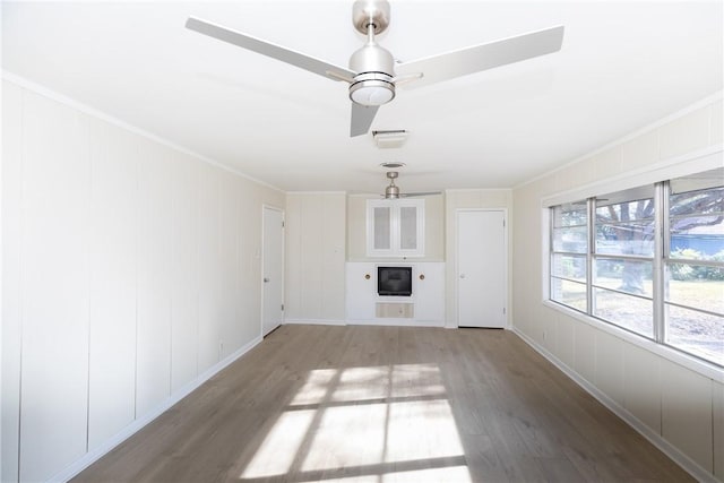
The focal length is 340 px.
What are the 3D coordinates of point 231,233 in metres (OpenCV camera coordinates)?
(-1.61, -0.10, 4.18)

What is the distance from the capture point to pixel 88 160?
2.30 metres

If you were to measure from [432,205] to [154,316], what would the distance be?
4764 millimetres

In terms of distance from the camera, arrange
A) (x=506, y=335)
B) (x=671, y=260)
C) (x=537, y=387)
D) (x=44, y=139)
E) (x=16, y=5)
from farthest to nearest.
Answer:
(x=506, y=335) → (x=537, y=387) → (x=671, y=260) → (x=44, y=139) → (x=16, y=5)

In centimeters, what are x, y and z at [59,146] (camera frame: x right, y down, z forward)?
(-187, -59, 210)

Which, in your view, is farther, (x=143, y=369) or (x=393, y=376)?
(x=393, y=376)

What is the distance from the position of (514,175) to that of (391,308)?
300 cm

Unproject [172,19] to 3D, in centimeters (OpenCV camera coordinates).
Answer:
(-76, -89, 136)

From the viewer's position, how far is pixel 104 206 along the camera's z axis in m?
2.41

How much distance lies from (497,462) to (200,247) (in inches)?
127

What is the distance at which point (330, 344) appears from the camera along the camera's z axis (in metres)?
4.97

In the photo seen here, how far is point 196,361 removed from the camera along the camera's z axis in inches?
137

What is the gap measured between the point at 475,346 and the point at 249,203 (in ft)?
12.3

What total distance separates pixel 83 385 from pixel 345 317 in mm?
4192

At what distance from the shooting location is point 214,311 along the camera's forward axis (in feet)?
12.5

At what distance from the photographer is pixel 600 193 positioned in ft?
10.6

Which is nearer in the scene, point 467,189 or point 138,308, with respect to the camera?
point 138,308

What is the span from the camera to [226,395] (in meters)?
3.29

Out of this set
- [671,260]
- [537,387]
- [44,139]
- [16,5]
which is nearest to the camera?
[16,5]

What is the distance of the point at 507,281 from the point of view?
5.68m

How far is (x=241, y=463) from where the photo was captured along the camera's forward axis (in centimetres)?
230

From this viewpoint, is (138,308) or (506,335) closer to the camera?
(138,308)

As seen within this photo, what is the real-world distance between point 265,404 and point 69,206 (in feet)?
7.20
